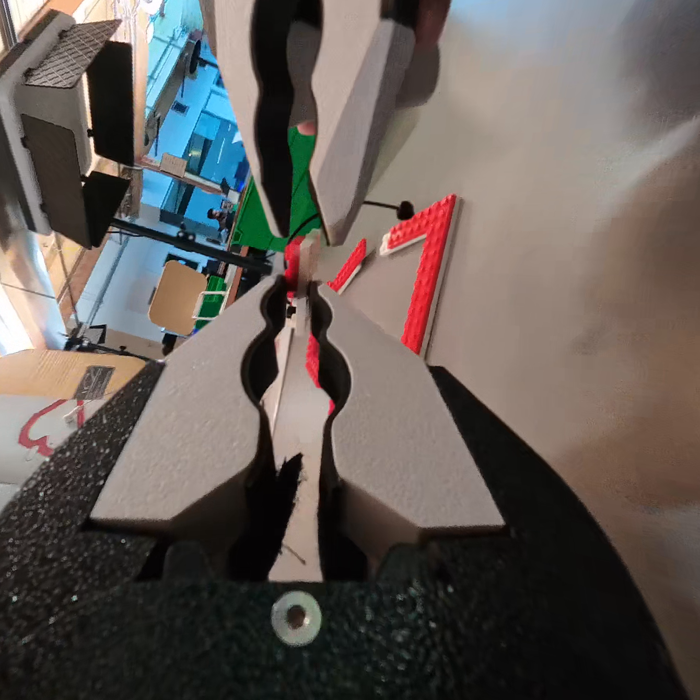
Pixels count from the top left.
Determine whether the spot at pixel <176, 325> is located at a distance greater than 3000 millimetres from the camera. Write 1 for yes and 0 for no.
0

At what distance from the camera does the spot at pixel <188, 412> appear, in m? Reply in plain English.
The distance from the camera to the spot at pixel <188, 412> is 0.080 metres.

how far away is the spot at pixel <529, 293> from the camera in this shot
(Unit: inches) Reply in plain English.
From the viewpoint of this photo, the spot at pixel <529, 293> is 7.0 inches away.

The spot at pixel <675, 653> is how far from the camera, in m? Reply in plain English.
In camera coordinates, the spot at pixel <675, 653> has a depth of 0.109 metres.

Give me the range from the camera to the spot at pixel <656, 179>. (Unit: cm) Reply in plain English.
Along the camera's viewing axis, the spot at pixel <656, 179> is 14.2 centimetres out.

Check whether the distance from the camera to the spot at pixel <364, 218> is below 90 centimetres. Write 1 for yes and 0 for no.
1

